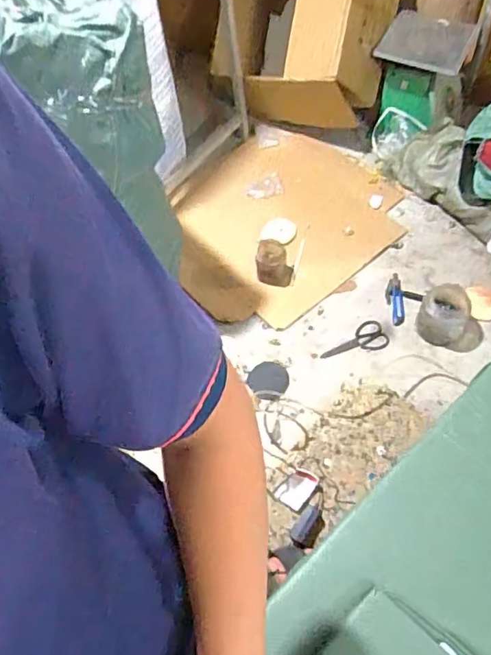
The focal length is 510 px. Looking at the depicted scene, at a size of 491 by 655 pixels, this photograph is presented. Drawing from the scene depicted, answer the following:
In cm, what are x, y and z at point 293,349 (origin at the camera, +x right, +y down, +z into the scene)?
(14.5, 7.0, 153.1)

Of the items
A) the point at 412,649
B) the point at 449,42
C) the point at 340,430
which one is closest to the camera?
the point at 412,649

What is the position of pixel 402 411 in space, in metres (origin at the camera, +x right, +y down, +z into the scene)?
(0.428, 0.229, 1.356)

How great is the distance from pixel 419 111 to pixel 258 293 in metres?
0.813

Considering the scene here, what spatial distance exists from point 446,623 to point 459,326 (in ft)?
3.515

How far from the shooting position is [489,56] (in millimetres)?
1597

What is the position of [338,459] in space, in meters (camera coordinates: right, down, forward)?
(0.246, 0.349, 1.307)

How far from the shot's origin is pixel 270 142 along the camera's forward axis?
1.917m

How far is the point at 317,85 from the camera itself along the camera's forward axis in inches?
67.58

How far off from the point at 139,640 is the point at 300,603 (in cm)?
21.2

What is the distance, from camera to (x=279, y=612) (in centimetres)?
47.2

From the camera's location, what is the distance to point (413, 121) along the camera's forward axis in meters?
1.738

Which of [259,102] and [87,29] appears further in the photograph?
[259,102]

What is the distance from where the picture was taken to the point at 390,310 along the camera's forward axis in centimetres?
155.2

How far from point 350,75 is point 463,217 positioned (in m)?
0.558

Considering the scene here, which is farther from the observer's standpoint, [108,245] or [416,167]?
[416,167]

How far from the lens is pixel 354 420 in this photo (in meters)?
1.360

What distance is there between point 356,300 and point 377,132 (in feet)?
2.014

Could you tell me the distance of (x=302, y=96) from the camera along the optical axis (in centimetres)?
177.8

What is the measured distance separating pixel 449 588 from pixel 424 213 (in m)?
1.412

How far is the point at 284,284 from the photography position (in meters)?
1.646

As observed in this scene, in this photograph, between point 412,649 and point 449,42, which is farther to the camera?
point 449,42

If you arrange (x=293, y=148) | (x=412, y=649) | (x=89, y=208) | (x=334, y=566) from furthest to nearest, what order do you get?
(x=293, y=148) > (x=334, y=566) > (x=412, y=649) > (x=89, y=208)
